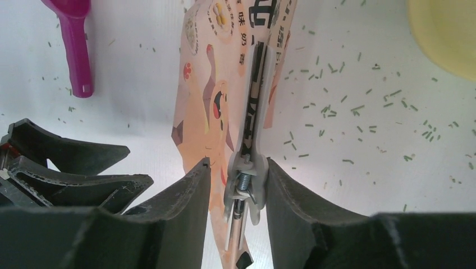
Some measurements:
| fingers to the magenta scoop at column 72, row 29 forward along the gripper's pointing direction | 23 cm |
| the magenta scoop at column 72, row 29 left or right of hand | left |
